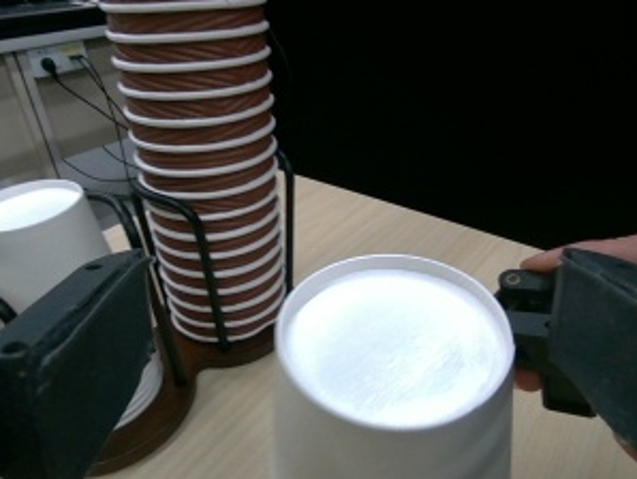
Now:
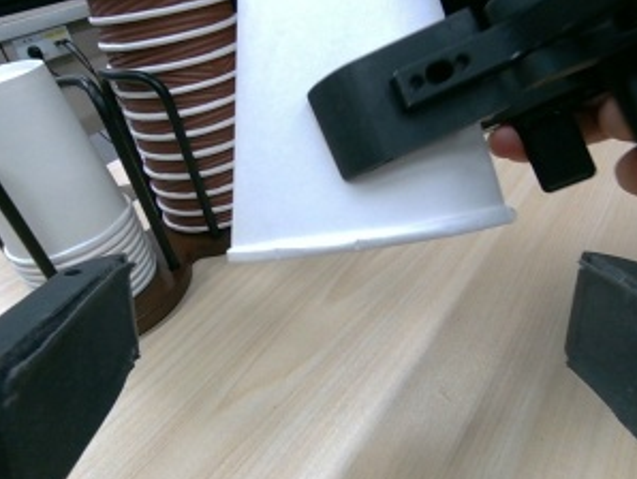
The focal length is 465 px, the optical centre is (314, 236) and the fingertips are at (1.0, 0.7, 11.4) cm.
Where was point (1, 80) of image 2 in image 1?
[40, 219]
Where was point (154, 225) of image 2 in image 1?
[162, 324]
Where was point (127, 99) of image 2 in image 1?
[156, 215]
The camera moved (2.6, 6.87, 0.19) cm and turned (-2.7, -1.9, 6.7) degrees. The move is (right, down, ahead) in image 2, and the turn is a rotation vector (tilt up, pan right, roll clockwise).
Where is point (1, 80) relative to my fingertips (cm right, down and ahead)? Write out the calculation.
Same point in image 1: (40, 219)
Lens distortion: small
Without the rotation = (40, 219) rotated by (2.7, 1.9, -6.7) degrees = (59, 228)
Disparity in y = 228 - 80 = 148 px
Pixels from centre = 228 - 236 = -8 px
Depth = (focal length * move down - pixels from centre * move ahead) / disparity = (465 * 6.87 - (-8) * 0.19) / 148 = (3194.55 - (-1.52)) / 148 = 3196.07 / 148 = 21.6 cm
Right of the camera ≈ -14.7 cm
Down from the camera ≈ -7.3 cm
Offset = (right, down, depth) - fingertips = (-14.7, -7.3, 21.6) - (1.0, 0.7, 11.4) = (-15.7, -8.0, 10.2) cm
Between the fingers? no
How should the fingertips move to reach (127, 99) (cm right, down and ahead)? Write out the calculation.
Same point in image 1: (156, 215)
Lens distortion: small
Without the rotation = (156, 215) rotated by (2.7, 1.9, -6.7) degrees = (170, 211)
Disparity in y = 211 - 99 = 112 px
Pixels from centre = 211 - 236 = -25 px
Depth = (focal length * move down - pixels from centre * move ahead) / disparity = (465 * 6.87 - (-25) * 0.19) / 112 = (3194.55 - (-4.75)) / 112 = 3199.3 / 112 = 28.6 cm
Right of the camera = (x - centre x) * depth / focal length = (127 - 314) * 28.6 / 465 = -11.5 cm
Down from the camera = (y - centre y) * depth / focal length = (99 - 236) * 28.6 / 465 = -8.4 cm
Offset = (right, down, depth) - fingertips = (-11.5, -8.4, 28.6) - (1.0, 0.7, 11.4) = (-12.5, -9.1, 17.2) cm
Between the fingers? no
